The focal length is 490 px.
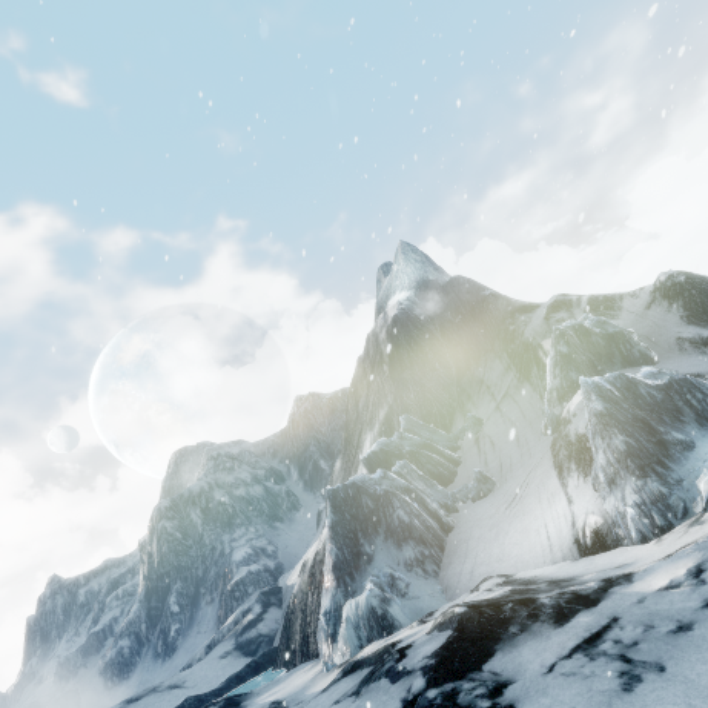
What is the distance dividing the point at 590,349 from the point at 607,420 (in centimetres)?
985

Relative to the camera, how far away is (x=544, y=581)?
14913 millimetres

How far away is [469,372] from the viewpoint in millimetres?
41451

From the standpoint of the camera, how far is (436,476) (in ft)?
103

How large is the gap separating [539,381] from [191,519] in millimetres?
53130

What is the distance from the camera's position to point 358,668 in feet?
45.6

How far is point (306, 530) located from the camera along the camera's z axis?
62.2 m

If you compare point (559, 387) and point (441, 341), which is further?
point (441, 341)

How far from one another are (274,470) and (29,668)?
4868 centimetres

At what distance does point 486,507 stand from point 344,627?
367 inches

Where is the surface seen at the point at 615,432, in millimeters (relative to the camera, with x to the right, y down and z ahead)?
(10001, 3069, 18294)

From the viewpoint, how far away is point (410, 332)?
47.8 metres

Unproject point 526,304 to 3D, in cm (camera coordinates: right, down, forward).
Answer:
(1494, -405, 4245)

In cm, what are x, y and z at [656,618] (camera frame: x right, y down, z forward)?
(558, 489, 854)

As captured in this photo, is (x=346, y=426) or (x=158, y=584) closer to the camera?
(x=346, y=426)

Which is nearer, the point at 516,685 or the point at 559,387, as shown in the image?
the point at 516,685

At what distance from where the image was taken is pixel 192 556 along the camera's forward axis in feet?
205

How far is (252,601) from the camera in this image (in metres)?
47.2

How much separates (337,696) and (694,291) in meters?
29.6

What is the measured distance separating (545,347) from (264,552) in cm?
4134

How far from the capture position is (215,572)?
59.6m

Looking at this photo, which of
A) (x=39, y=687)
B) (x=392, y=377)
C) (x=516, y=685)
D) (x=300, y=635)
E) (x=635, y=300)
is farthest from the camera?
(x=39, y=687)

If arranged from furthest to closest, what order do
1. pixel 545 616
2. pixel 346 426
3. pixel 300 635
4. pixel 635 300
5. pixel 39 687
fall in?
pixel 39 687 > pixel 346 426 > pixel 635 300 > pixel 300 635 > pixel 545 616
